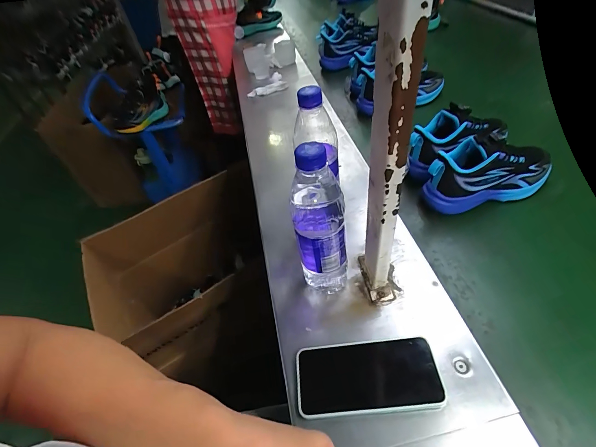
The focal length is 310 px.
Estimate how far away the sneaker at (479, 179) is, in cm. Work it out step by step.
Opposite edges: (422, 187), (551, 158)
Real size across the line of sight ≈ 22.2 cm
Size in pixels = √((551 - 422)² + (187 - 158)²) = 132 px
Depth = focal length × real size / size in pixels = 310 × 22.2 / 132 = 52.1 cm
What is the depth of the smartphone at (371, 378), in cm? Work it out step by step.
Opposite edges: (297, 384), (439, 372)
Real size across the line of sight ≈ 16.5 cm
Size in pixels = √((439 - 297)² + (384 - 372)²) = 143 px
Depth = focal length × real size / size in pixels = 310 × 16.5 / 143 = 35.8 cm
